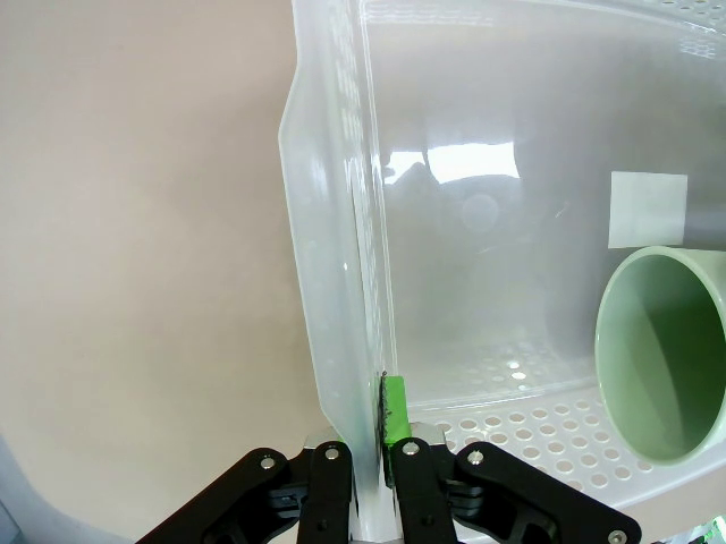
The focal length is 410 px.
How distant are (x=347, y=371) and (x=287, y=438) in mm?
156

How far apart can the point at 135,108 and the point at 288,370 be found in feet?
0.521

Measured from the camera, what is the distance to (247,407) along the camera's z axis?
0.732ft

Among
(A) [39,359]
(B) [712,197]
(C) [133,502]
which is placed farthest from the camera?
(C) [133,502]

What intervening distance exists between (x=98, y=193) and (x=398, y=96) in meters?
0.166

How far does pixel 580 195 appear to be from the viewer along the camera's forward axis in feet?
0.567

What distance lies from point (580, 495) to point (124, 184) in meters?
0.229

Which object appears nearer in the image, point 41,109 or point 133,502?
point 41,109

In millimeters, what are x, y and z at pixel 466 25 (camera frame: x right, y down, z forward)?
(45, -110, 152)

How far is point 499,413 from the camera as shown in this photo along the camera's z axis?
206mm

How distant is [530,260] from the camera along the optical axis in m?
0.186

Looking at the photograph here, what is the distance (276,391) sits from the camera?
21.7 cm

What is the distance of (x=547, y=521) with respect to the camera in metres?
0.072

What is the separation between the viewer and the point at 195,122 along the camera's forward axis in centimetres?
17.4

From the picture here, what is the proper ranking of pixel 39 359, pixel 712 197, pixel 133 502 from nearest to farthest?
pixel 712 197 < pixel 39 359 < pixel 133 502

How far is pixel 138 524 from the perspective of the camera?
28.9cm

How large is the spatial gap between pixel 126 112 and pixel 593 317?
0.873ft

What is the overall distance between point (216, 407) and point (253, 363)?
4.4 cm

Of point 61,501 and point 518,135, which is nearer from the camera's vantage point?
point 518,135

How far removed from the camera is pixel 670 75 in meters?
0.145

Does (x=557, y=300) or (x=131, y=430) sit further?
(x=131, y=430)

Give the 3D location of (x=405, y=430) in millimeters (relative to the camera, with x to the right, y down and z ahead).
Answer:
(12, 43, 111)

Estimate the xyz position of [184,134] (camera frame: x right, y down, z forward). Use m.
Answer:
(-0.085, -0.069, 0.176)
